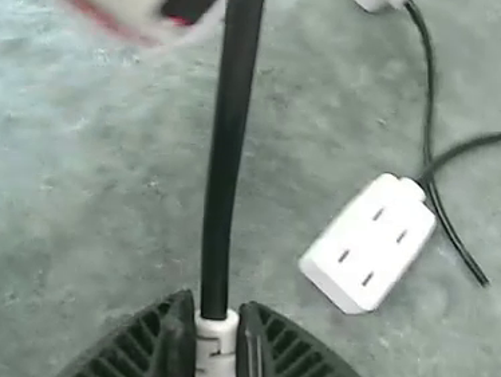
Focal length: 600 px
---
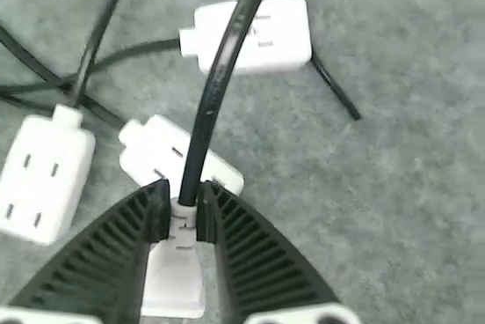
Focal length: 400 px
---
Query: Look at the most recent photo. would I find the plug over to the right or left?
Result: Left
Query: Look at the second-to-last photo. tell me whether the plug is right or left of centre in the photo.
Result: Right
